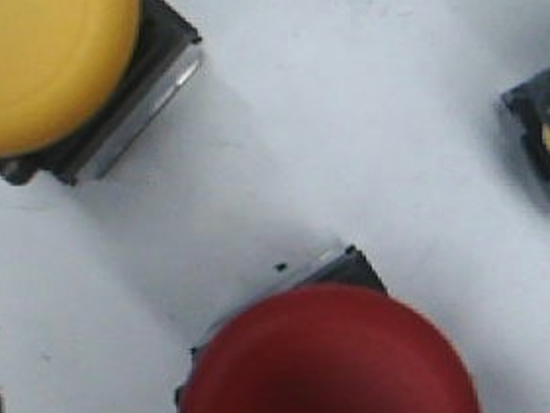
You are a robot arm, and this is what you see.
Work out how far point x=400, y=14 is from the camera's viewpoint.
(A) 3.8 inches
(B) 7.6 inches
B

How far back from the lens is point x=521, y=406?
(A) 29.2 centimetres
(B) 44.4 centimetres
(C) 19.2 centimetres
C

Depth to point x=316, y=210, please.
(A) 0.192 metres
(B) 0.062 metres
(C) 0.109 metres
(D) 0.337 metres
A

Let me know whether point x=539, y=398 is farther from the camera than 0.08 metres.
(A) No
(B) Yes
B

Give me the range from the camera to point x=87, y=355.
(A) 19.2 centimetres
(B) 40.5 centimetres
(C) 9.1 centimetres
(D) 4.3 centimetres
A

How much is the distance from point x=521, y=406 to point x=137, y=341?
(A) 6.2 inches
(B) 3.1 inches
B

